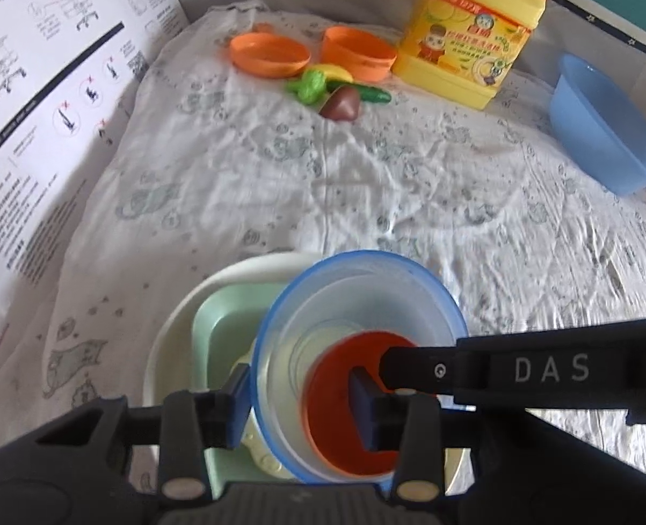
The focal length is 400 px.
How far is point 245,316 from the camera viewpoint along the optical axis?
0.775 feet

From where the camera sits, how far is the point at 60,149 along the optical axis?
27.7 centimetres

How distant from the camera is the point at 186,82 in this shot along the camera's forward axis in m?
0.368

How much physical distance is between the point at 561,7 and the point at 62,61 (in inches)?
28.15

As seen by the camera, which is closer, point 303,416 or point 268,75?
point 303,416

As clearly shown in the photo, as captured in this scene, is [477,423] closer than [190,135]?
Yes

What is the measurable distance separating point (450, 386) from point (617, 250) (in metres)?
0.488

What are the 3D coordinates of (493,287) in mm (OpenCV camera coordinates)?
(145, 20, 317)

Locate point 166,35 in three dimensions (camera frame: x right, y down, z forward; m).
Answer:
(-0.216, -0.326, 0.470)

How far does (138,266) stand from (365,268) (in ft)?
0.538

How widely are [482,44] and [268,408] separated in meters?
0.482

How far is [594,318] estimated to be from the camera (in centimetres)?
34.1

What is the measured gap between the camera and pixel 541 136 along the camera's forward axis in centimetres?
51.2

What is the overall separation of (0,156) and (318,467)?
302 mm

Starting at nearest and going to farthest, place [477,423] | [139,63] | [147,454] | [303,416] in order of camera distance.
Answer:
[477,423], [303,416], [147,454], [139,63]

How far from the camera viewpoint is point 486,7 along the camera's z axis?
0.374 m

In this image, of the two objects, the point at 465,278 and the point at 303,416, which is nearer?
the point at 303,416

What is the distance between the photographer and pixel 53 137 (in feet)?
0.889

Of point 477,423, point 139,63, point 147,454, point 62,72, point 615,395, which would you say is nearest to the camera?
point 615,395

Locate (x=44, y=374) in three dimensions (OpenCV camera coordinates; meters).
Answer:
(-0.170, 0.068, 0.194)

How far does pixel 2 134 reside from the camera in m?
0.222

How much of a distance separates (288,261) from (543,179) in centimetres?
38.4

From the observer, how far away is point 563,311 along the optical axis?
331 mm
